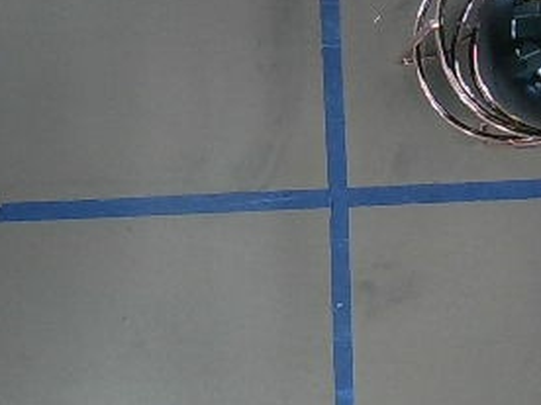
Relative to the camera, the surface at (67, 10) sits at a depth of 46.8 centimetres.
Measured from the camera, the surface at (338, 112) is 46.7 centimetres away.
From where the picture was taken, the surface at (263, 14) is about 46.5 centimetres away.
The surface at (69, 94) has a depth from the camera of 47.0 centimetres.
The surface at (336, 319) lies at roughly 47.2 centimetres from the camera.
